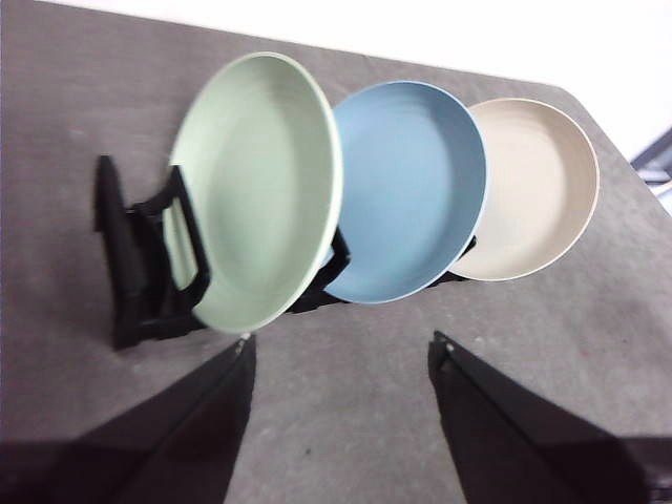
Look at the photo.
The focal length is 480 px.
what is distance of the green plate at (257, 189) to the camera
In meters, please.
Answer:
0.375 meters
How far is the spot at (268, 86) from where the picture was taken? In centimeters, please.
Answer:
36.0 centimeters
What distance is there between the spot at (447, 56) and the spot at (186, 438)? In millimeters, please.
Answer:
846 millimeters
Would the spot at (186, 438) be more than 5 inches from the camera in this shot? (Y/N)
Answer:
N
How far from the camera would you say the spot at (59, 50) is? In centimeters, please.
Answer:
49.7 centimeters
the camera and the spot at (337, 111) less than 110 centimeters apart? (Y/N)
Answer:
Y
